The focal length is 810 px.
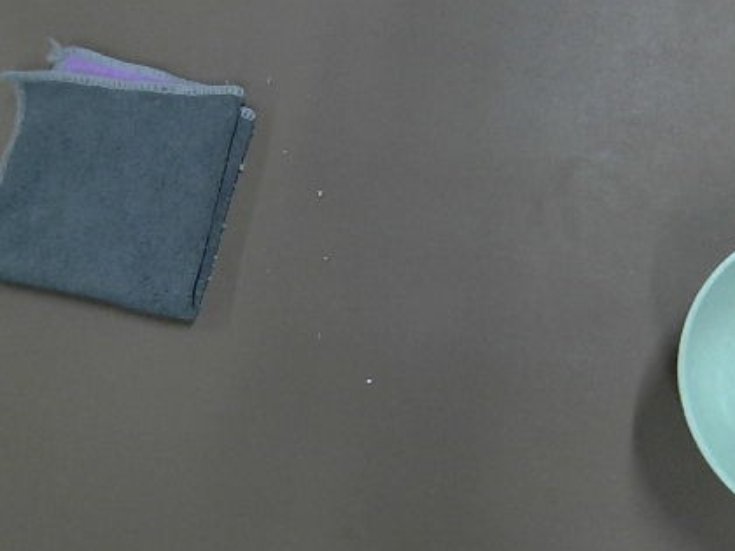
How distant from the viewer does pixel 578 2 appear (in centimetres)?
42.4

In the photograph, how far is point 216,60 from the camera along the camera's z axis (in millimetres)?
450

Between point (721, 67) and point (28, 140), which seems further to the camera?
point (28, 140)

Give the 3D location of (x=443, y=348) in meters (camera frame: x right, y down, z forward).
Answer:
(0.038, 0.037, 0.401)

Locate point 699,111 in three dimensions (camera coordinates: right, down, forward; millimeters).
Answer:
(168, -84, 403)

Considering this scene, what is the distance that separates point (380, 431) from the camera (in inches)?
15.69

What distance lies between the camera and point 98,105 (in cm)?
44.4

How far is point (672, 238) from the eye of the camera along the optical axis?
0.39m

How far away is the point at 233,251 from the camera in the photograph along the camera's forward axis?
1.405ft

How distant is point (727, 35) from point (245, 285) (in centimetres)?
27.9

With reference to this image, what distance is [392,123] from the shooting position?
42.7 centimetres

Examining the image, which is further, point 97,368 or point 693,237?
point 97,368

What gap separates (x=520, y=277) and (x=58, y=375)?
0.800 feet

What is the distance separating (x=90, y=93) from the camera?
17.56 inches

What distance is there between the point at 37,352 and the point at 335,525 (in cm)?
18.1

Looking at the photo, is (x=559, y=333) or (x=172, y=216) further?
(x=172, y=216)

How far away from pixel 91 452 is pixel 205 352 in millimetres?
77

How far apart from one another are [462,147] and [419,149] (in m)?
0.02

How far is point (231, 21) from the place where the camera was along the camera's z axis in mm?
453

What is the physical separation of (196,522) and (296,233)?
0.503 ft

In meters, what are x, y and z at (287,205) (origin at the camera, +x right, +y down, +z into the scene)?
(-0.041, -0.036, 0.428)
